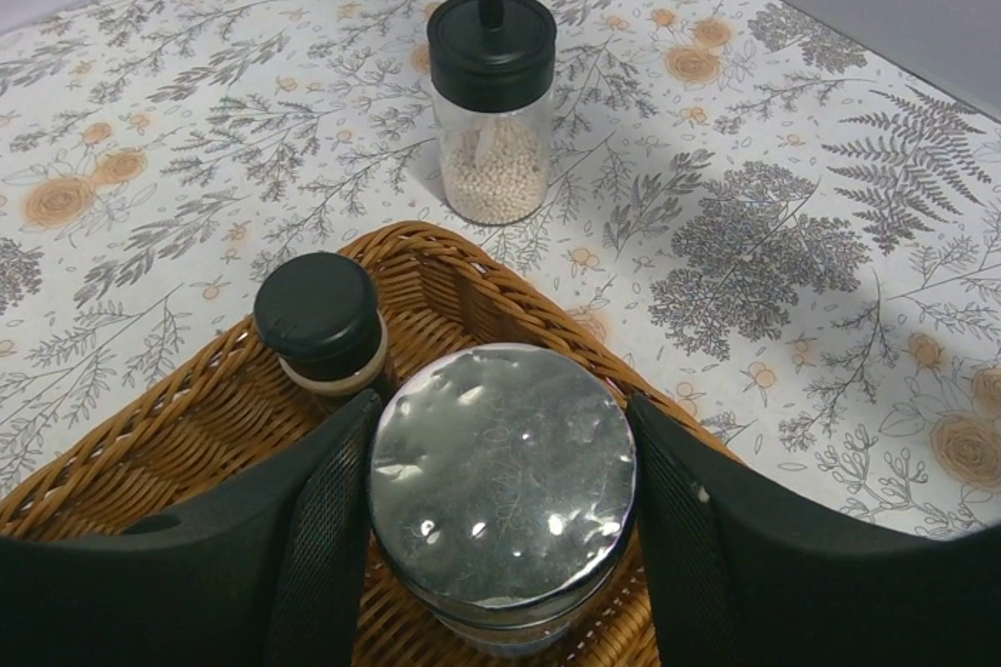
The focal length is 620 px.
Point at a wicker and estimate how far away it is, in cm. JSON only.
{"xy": [226, 410], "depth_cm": 26.8}
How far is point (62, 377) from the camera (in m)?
0.32
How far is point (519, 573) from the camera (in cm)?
11.1
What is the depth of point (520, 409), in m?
0.13
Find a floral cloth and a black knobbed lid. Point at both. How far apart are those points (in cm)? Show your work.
Floral cloth: pixel (823, 249), depth ≈ 36.2 cm
Black knobbed lid: pixel (490, 30), depth ≈ 28.1 cm
Gap across the image ≈ 21.4 cm
Depth gap = 36.2 − 28.1 = 8.1 cm
Total distance = √(gap across the image² + depth gap²) = √(21.4² + 8.1²) = 22.9 cm
